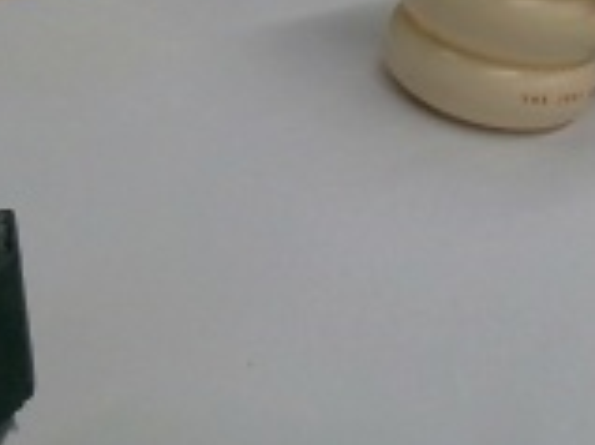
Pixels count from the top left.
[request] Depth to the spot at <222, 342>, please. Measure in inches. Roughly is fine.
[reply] I'd say 9 inches.
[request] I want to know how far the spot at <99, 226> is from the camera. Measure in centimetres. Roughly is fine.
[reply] The depth is 27 centimetres.
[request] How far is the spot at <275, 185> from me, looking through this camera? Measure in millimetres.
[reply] Depth: 300 millimetres.
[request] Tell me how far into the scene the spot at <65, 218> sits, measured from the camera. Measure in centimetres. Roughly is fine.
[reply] I'd say 27 centimetres.
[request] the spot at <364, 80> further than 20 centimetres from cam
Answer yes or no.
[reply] Yes
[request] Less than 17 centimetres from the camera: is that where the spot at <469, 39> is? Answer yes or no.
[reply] No
